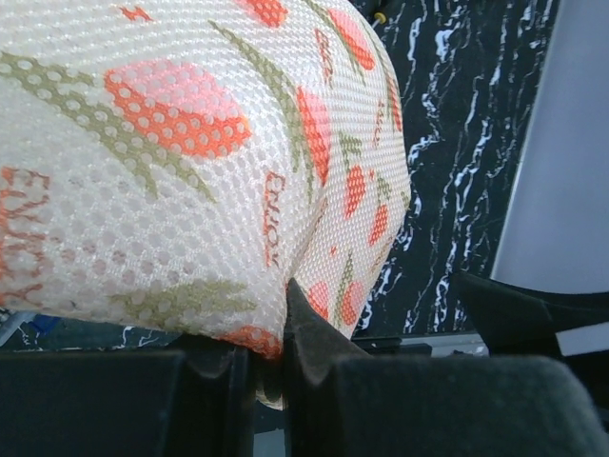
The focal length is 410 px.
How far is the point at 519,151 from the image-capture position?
70.3cm

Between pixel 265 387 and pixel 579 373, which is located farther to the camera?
pixel 579 373

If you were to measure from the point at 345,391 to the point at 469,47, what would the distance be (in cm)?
65.9

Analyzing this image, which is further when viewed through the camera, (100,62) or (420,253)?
(420,253)

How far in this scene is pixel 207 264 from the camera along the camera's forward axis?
8.1cm

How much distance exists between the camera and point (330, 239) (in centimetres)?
16.3

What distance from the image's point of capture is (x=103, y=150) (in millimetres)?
71

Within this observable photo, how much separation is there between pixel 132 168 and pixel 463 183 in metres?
0.634

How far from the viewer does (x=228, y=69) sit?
9.2 cm

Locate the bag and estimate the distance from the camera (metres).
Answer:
[136,162], 0.073 metres

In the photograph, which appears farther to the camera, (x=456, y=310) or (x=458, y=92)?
(x=456, y=310)

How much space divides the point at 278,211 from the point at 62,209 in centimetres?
4.5

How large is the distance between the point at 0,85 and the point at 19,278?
0.106 ft

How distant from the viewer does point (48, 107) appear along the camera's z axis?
2.62 inches

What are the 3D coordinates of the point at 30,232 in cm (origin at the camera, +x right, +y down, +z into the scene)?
(-4.6, 0.1, 6.6)

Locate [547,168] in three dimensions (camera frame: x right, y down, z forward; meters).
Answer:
(0.412, -0.102, 0.725)

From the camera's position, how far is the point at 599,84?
67.5 cm

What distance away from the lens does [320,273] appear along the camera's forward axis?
0.538 feet
